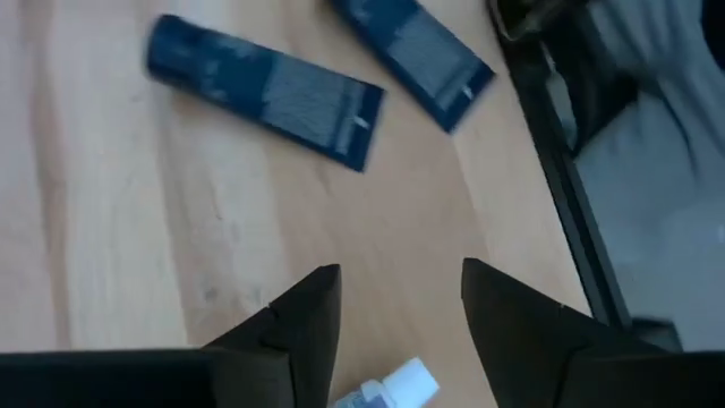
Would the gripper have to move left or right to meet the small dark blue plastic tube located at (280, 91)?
Left.
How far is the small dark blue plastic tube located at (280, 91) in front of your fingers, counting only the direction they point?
6.8 cm.
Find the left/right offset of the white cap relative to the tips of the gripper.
Right: 0.7 cm.
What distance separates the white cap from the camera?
13.9 cm.
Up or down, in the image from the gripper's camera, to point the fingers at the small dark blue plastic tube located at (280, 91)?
Up.
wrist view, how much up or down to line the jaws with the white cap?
Down: 5.5 cm.
